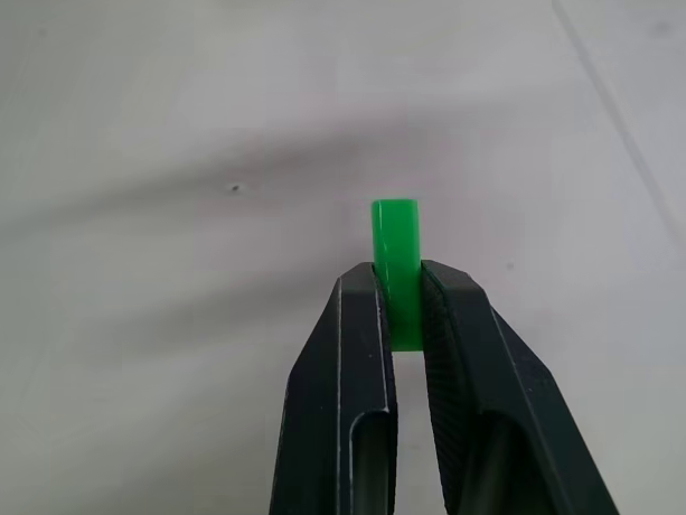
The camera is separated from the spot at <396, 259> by 4 inches.
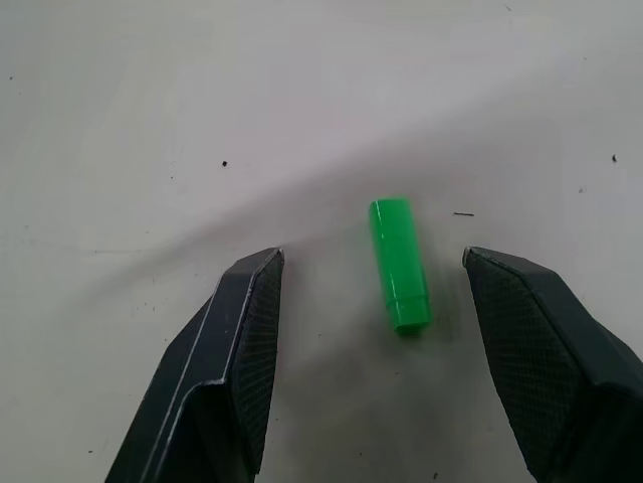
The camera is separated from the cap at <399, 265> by 4 inches.
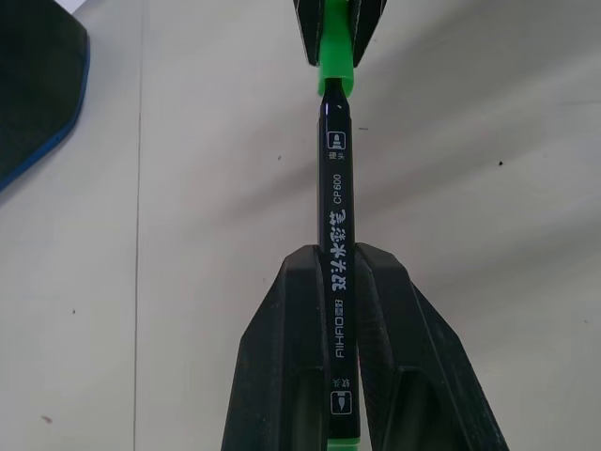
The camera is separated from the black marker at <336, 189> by 4 inches.
